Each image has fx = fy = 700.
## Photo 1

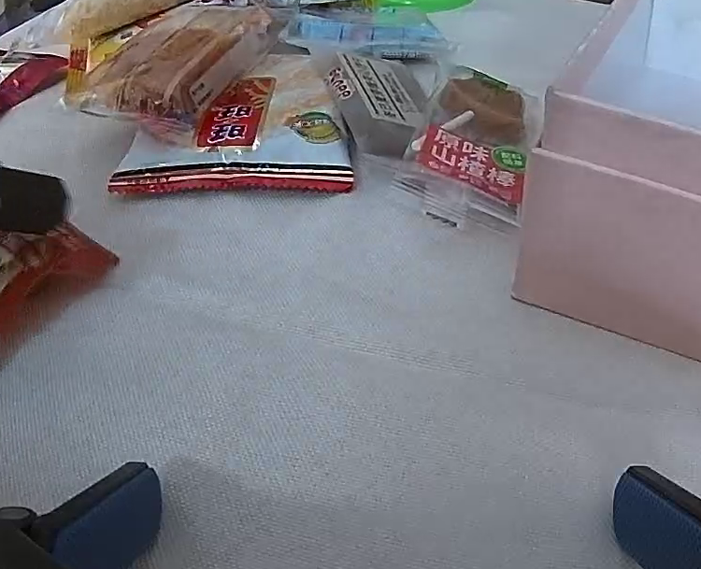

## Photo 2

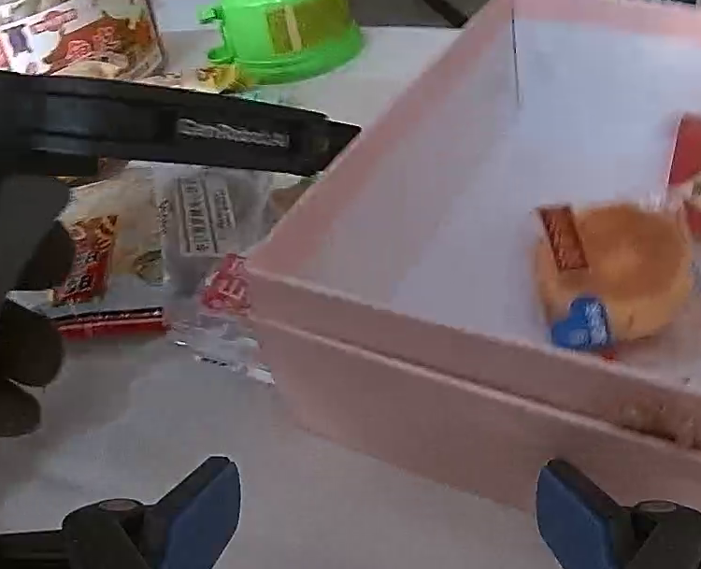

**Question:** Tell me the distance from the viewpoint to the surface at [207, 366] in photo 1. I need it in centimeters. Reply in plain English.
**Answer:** 18.2 cm, roughly.

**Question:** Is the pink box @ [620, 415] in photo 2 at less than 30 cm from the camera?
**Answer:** Yes.

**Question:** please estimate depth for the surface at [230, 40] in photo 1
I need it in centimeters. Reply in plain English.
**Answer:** 26.5 cm.

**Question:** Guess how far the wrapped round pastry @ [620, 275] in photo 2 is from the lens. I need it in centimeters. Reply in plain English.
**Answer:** 21.2 cm from the camera.

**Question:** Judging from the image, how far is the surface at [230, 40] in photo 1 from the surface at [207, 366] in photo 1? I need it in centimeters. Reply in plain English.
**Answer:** Around 14.6 cm.

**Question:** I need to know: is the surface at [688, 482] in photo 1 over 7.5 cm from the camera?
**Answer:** Yes.

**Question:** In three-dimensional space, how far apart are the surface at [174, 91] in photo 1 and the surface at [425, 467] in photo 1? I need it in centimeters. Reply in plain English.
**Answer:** I get 15.3 cm.

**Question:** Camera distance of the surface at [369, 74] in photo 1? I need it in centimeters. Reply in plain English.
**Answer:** Approximately 27.2 cm.

